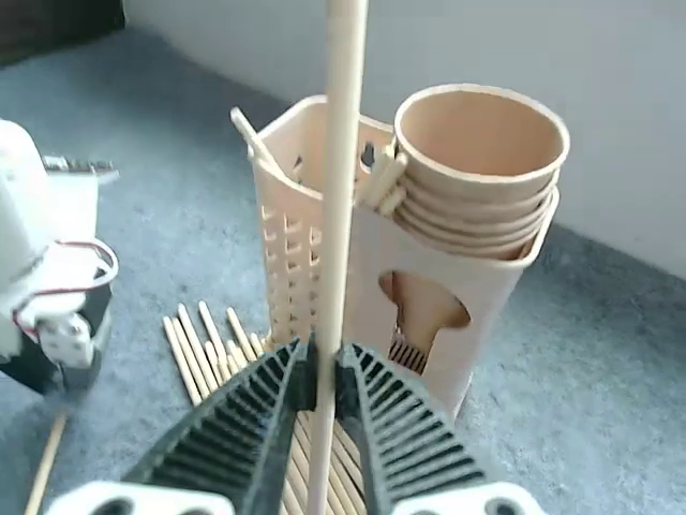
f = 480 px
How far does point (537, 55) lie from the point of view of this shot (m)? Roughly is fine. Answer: 0.41 m
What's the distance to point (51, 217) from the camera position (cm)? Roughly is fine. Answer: 22 cm
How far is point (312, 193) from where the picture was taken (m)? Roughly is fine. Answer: 0.23 m
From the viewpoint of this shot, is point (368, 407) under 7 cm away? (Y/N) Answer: N
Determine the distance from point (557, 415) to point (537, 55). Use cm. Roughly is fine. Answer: 29 cm
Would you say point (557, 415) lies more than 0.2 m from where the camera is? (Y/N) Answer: Y
